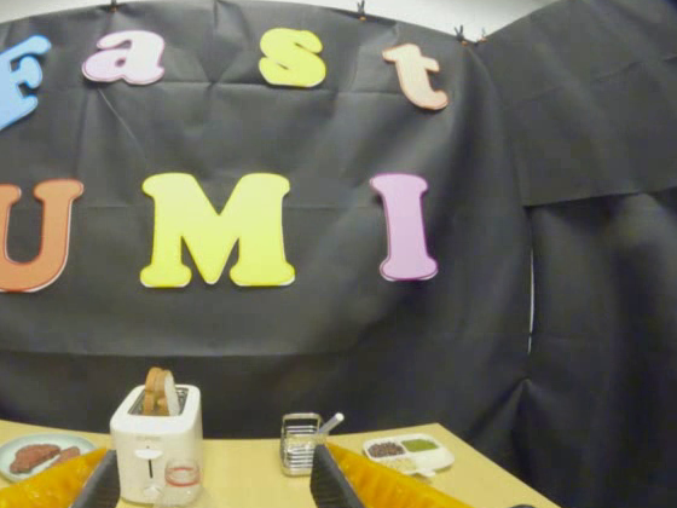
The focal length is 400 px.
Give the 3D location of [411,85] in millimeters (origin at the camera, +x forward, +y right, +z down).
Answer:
(1094, 258, -578)

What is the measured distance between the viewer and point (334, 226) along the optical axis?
36.67 inches

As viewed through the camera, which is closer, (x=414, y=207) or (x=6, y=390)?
(x=6, y=390)

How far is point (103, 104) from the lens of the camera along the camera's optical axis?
812mm

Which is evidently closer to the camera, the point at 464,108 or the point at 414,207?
the point at 414,207

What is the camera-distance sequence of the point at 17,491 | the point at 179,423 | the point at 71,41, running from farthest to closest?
the point at 71,41 → the point at 179,423 → the point at 17,491

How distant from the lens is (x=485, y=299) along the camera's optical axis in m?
1.043

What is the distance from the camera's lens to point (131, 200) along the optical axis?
0.798 metres

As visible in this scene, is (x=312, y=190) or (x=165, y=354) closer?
(x=165, y=354)

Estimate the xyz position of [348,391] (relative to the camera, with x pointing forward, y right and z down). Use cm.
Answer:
(88.2, 3.8, 36.2)

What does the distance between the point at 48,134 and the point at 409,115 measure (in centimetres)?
96.2

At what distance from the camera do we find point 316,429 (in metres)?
0.614

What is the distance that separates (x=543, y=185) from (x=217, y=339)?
40.44 inches

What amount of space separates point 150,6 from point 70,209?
2.647ft

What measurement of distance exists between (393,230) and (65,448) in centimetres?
89.0

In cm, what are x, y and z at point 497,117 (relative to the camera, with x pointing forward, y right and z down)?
(116.1, 55.5, -50.8)

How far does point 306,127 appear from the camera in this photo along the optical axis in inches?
38.45

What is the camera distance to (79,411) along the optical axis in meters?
0.671

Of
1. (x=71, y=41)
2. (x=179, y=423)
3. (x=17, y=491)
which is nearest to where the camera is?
(x=17, y=491)

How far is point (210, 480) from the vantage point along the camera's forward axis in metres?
0.491

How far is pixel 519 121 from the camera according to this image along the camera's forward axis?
3.657 feet

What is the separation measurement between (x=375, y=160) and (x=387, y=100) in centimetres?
23.2

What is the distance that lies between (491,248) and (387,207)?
13.58 inches
